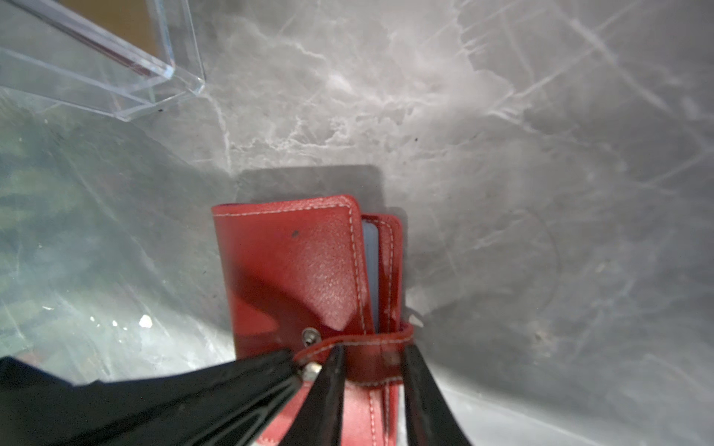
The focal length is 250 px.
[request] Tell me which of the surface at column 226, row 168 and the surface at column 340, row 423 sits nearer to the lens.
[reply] The surface at column 340, row 423.
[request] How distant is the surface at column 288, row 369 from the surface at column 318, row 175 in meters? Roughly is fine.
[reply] 0.07m.
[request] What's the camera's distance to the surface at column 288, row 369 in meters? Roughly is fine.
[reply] 0.09m.
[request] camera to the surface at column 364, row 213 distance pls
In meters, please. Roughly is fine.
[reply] 0.10m.
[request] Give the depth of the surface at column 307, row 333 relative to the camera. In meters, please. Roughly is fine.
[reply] 0.10m.
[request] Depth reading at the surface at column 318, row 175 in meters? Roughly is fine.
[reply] 0.10m.
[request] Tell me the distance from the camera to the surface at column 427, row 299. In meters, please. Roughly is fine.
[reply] 0.10m.
